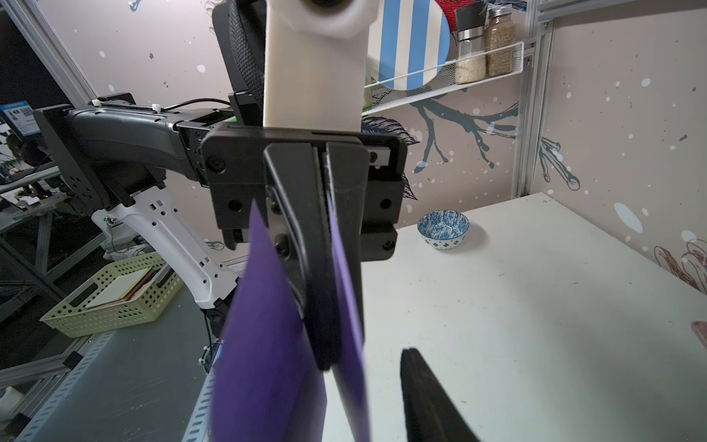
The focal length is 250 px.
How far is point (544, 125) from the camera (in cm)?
65.3
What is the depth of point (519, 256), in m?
0.541
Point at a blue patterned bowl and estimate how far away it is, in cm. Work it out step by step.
Pixel: (443, 226)
Edge pixels: (418, 229), (467, 229)
Apparent size = 467 - 418 = 49 px
True size ≈ 11.6 cm
Distance from the camera = focal length × true size / apparent size = 250 × 11.6 / 49 = 59.2 cm
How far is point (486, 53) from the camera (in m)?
0.510
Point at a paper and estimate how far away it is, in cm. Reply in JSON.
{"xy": [268, 404], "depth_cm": 5.4}
